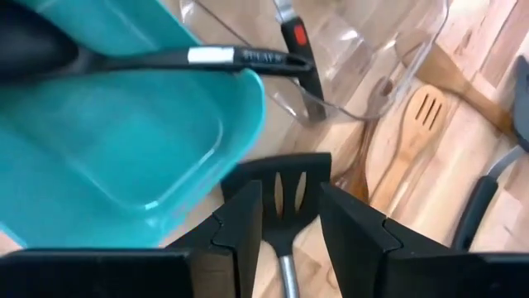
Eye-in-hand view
If a divider were set up midway between the black utensil handle seen at (483, 191) and the black turner seen at (283, 226), which compartment would the black utensil handle seen at (483, 191) end up in, from the camera's view: right or left?
Answer:
right
Rotating the image by a full turn, which half holds the black utensil handle seen at (483, 191), right or left?
Answer:
right
In a coordinate system for this image where y increases upward, would the slotted wooden spatula seen at (426, 108) get a higher y value than the black utensil handle seen at (483, 191)?
Answer:
yes
In photo terms, if a rope tied to the teal tub seen at (124, 141) is pulled rightwards, does the teal tub seen at (124, 141) move toward the centre or away from the centre?
Answer:
toward the centre
If a laser pointer held at the black turner seen at (283, 226) put its dot on the slotted wooden spatula seen at (426, 108), in which direction across the image was it shining, right or left?
Answer:
right
